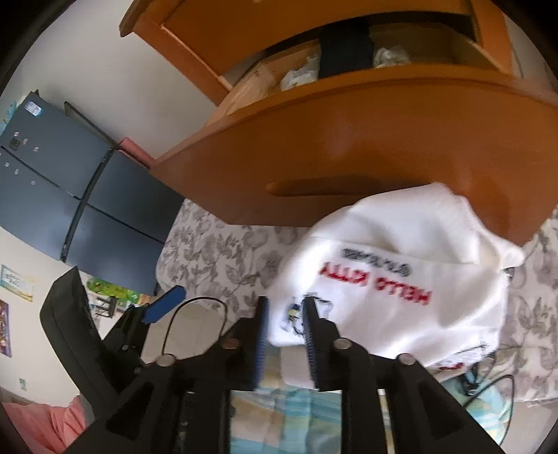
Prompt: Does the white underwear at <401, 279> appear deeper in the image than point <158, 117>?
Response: No.

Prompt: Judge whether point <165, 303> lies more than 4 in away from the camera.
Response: Yes.

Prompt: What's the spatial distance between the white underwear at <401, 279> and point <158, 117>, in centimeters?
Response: 131.1

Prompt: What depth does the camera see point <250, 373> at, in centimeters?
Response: 6.7

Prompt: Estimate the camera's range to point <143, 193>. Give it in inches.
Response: 49.8

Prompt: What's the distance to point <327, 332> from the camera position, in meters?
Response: 0.088

